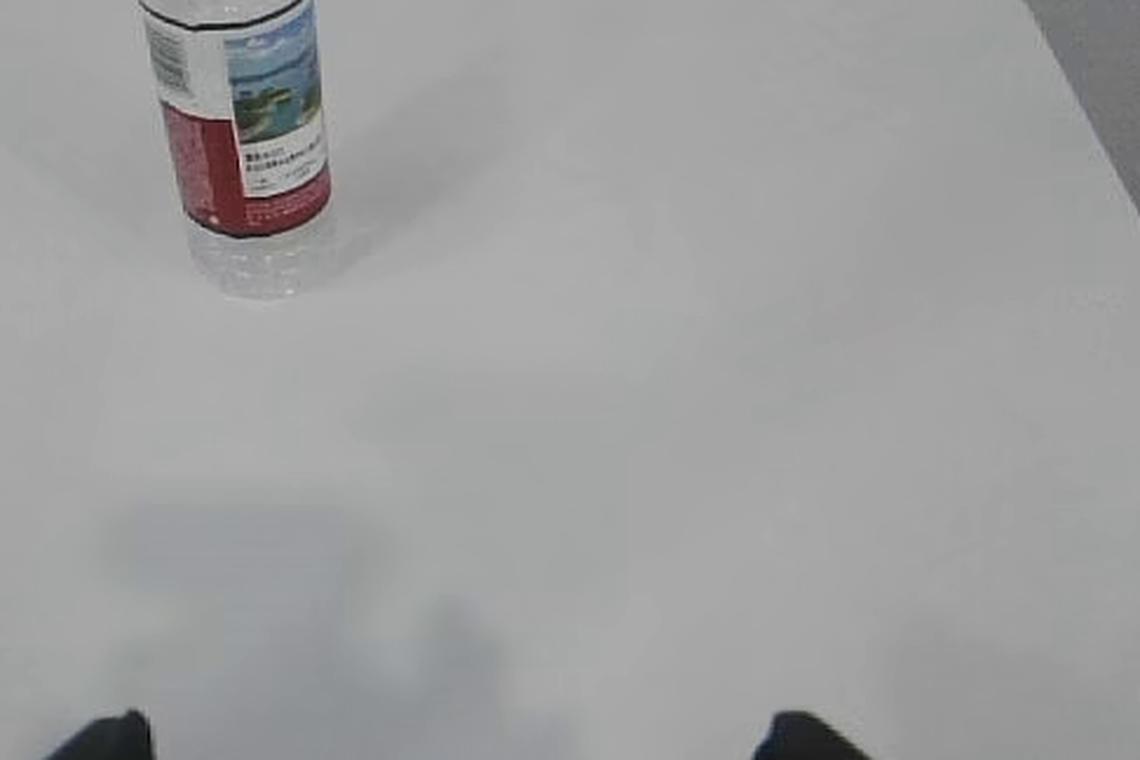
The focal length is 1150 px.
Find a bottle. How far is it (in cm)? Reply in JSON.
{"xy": [242, 134], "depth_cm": 42.1}
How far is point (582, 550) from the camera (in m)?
0.410
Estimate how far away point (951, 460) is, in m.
0.439
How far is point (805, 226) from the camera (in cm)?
52.3
